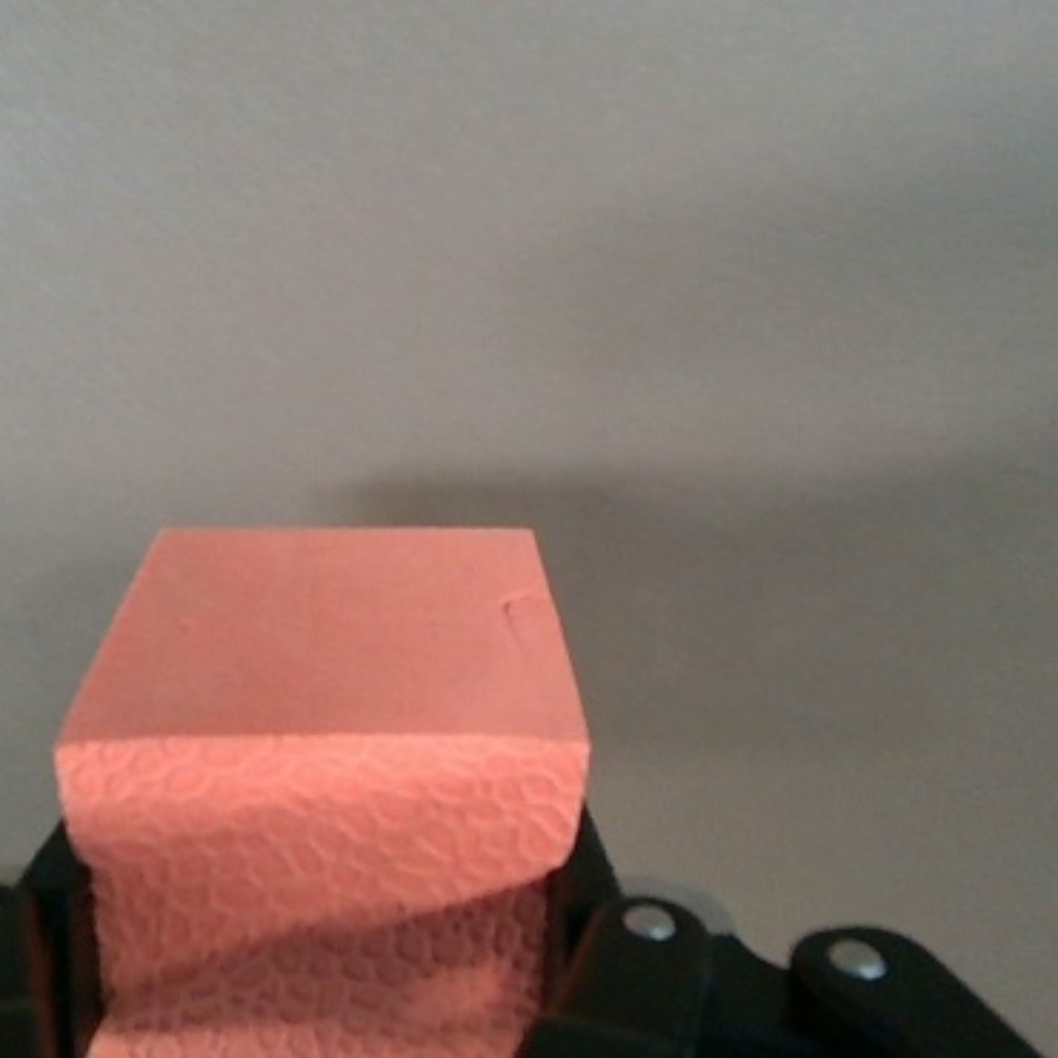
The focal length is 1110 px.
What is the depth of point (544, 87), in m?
0.205
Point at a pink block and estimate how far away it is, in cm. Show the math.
Location: (324, 747)
Edge pixels: (67, 817), (576, 817)
Span in the image = 576 - 67 = 509 px
Actual span ≈ 5.8 cm
Depth = focal length · actual span / span in the image = 1110 · 5.8 / 509 = 12.6 cm
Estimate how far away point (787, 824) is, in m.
0.237
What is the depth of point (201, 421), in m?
0.221
